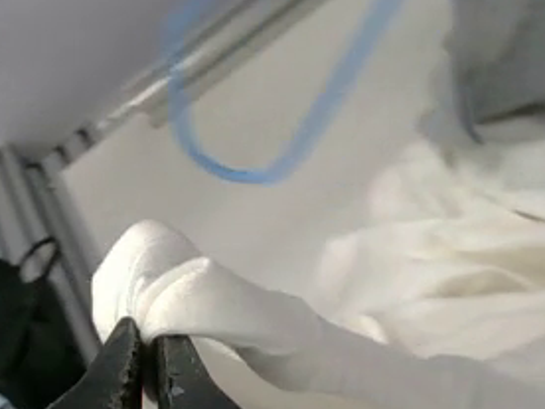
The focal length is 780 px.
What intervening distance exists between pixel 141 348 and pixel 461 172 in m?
0.435

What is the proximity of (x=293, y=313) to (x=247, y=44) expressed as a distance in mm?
594

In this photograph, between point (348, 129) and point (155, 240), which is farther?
point (348, 129)

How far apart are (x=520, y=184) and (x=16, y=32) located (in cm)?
49.5

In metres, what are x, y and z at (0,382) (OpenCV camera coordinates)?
(-0.192, 0.126, 0.526)

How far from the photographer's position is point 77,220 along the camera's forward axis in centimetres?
71.1

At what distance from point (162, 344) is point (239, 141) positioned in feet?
1.835

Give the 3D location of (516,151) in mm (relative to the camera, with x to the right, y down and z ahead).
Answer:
(149, -33, 503)

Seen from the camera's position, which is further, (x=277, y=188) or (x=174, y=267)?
(x=277, y=188)

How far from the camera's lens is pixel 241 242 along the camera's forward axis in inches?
24.42

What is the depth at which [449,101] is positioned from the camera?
470mm

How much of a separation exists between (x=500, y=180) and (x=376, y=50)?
0.707 feet

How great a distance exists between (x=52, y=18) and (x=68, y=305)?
292mm

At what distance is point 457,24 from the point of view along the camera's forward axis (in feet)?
1.413

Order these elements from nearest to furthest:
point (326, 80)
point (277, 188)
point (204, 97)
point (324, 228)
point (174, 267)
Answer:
point (174, 267) → point (324, 228) → point (277, 188) → point (326, 80) → point (204, 97)

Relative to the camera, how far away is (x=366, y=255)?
556 mm

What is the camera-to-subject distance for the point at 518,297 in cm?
45.9

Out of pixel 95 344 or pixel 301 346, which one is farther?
pixel 95 344

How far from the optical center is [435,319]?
1.579 feet

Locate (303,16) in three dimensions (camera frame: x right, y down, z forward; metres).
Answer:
(0.026, -0.173, 0.732)

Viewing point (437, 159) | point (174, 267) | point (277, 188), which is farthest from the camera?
point (277, 188)

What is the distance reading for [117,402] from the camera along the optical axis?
9.9 centimetres

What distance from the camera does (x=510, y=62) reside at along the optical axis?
0.499m
